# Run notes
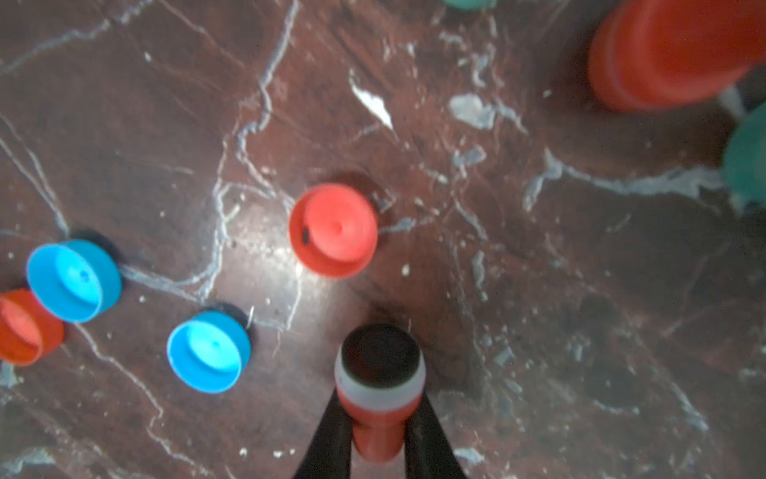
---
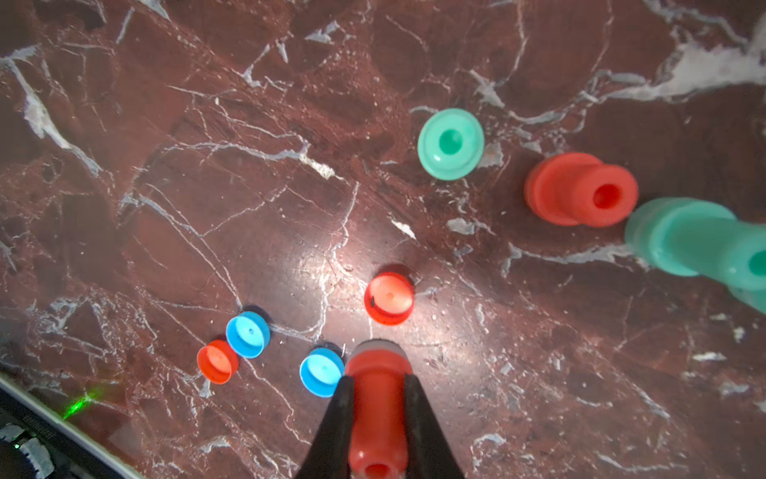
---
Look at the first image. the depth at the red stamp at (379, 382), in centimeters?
About 7.0 cm
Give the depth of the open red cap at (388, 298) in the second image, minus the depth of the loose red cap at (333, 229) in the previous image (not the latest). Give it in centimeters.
5.8 cm
